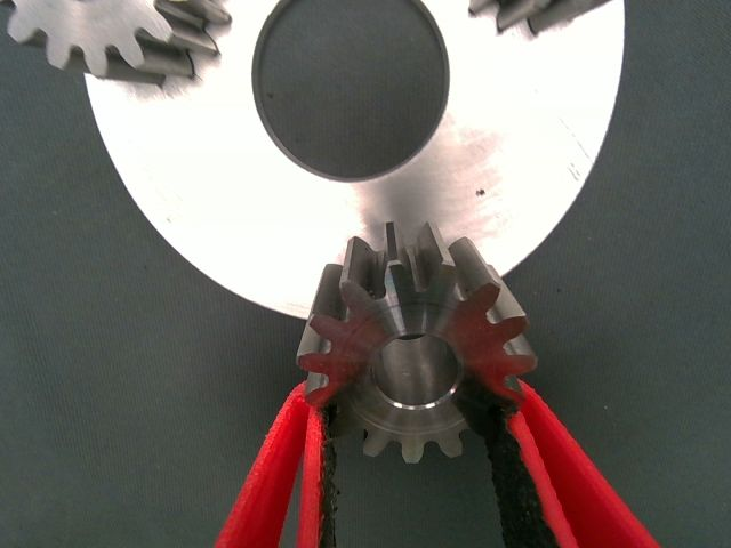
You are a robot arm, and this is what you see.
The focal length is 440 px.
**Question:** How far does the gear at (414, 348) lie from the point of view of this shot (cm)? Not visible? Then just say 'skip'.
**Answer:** Approx. 8.6cm.

